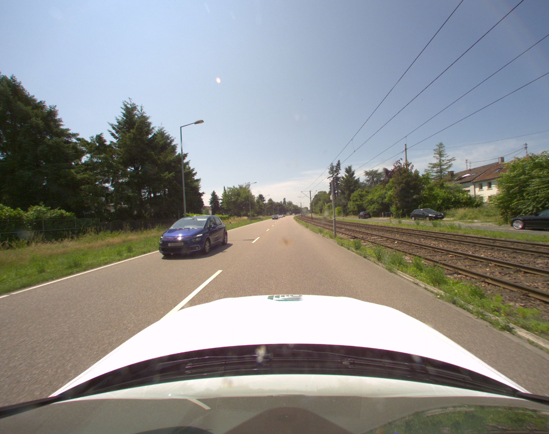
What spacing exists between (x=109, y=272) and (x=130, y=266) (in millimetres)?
721

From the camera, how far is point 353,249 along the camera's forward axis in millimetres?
8498

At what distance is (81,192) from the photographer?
21.6m

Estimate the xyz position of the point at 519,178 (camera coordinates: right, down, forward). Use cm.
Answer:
(1748, -271, 1454)

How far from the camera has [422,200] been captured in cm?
3218

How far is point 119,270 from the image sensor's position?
662 centimetres

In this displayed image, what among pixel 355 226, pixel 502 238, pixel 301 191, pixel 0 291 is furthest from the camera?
pixel 301 191

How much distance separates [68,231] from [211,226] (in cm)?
1574

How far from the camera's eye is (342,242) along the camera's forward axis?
10.6 m

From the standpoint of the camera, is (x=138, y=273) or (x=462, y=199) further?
(x=462, y=199)

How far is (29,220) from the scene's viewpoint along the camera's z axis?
15.2 meters

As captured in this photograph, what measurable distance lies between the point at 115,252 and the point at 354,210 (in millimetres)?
52582

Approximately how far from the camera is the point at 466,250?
7.43 metres

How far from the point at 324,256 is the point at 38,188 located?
2616 cm

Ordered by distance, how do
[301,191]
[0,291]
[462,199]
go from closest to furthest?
[0,291], [462,199], [301,191]

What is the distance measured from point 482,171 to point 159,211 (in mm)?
62406

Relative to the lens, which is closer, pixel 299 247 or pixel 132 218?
pixel 299 247

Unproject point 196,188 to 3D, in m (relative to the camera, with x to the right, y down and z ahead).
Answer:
(-12.03, -4.48, 33.69)

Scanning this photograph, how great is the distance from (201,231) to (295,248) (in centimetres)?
415

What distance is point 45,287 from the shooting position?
530cm

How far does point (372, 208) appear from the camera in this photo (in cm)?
4183

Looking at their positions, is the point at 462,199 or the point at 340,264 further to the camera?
the point at 462,199

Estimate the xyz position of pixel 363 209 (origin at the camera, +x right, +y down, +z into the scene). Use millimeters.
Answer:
(21766, -1818, 50925)
